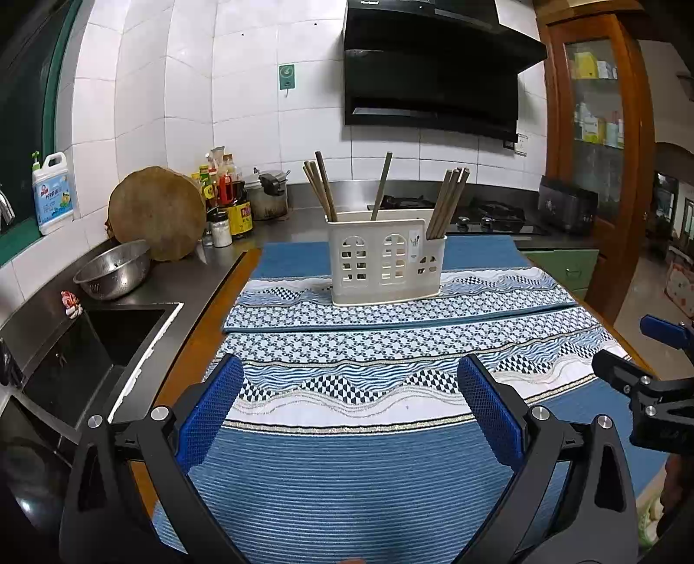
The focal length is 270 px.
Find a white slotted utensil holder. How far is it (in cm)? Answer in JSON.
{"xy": [381, 261], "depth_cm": 41.2}
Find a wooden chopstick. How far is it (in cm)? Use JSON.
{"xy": [444, 185], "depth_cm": 33.0}
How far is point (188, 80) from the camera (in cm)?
67.6
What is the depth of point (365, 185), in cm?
119.3
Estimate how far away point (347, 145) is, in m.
1.119
